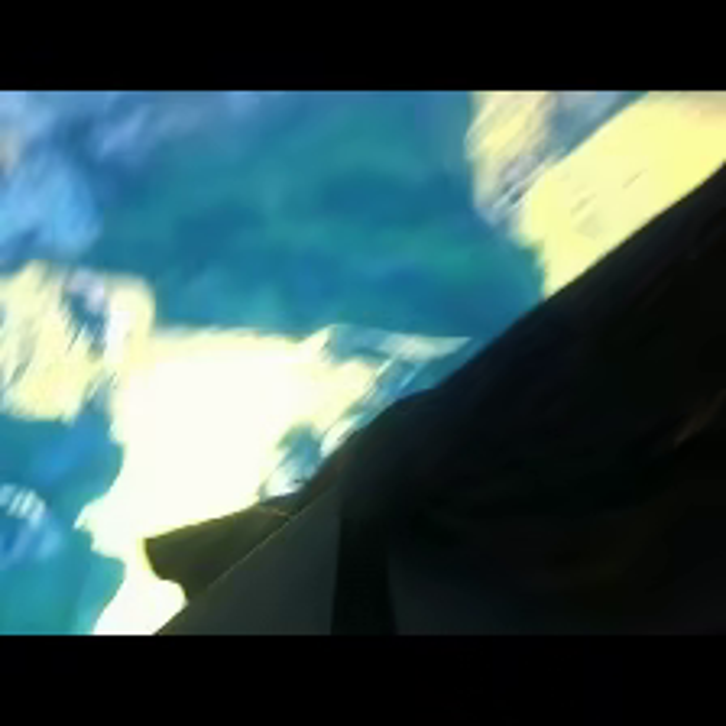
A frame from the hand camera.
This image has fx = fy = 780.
Operator: Which is closest to the camera between the spot at pixel (89,539) and the spot at pixel (432,111)?
Robot: The spot at pixel (89,539) is closer.
Operator: How far back from the lens is the spot at pixel (646,147)?
Robot: About 61.9cm from the camera.
Operator: Can you tell how far the spot at pixel (160,491) is from the camera?
Robot: About 54.2cm.
